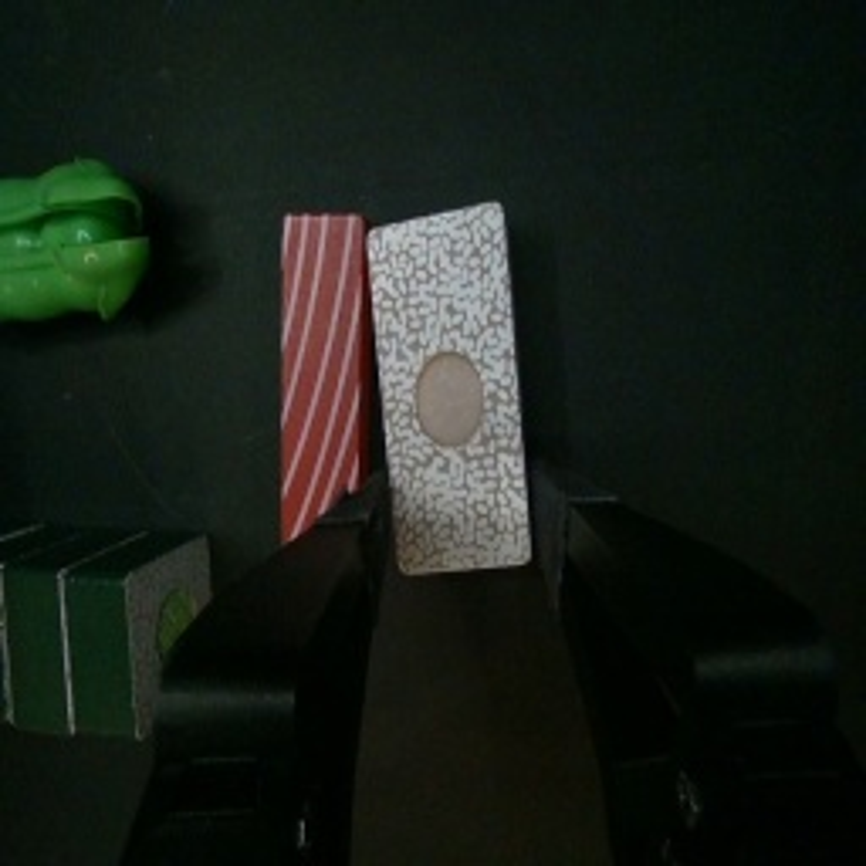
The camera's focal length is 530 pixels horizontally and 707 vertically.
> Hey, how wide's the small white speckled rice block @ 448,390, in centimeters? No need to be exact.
3cm
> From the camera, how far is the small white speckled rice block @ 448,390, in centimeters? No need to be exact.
14cm
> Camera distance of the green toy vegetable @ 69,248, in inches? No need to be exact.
6in
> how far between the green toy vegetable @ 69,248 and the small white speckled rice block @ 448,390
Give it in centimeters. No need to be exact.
11cm
